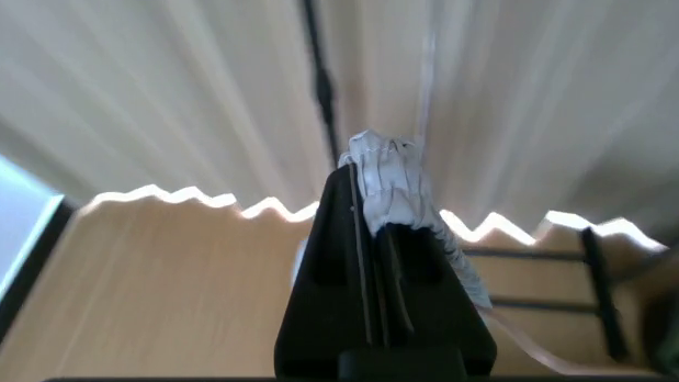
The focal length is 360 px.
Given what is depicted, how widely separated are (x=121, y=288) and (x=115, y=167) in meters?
0.459

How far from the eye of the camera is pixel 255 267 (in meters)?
1.321

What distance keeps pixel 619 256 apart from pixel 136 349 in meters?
1.625

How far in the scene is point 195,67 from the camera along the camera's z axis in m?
0.798

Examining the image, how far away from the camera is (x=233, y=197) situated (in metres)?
1.369

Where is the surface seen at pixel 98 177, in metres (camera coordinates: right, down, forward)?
(-0.949, -0.055, 1.394)

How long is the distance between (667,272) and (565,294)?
0.309 metres

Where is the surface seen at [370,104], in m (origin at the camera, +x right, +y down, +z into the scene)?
(0.071, -0.208, 0.867)

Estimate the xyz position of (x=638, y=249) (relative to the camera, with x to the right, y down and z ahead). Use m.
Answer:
(0.955, 0.188, 1.156)

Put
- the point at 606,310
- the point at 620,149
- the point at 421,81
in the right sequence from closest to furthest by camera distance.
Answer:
the point at 421,81
the point at 620,149
the point at 606,310

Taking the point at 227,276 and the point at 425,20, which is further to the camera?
the point at 227,276

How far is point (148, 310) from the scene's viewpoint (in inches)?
50.88

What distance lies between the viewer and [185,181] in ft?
4.318

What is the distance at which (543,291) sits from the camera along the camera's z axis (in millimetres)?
1134

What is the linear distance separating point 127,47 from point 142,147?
0.440 metres

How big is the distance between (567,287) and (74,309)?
172.9cm

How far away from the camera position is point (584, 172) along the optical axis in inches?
36.36

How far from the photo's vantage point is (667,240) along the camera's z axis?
112.7cm

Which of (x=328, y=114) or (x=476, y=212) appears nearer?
(x=328, y=114)

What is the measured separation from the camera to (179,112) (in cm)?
94.6

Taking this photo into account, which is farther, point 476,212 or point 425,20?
point 476,212

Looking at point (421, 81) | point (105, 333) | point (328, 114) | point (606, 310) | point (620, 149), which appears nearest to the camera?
point (328, 114)

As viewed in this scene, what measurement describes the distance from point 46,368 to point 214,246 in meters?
0.684
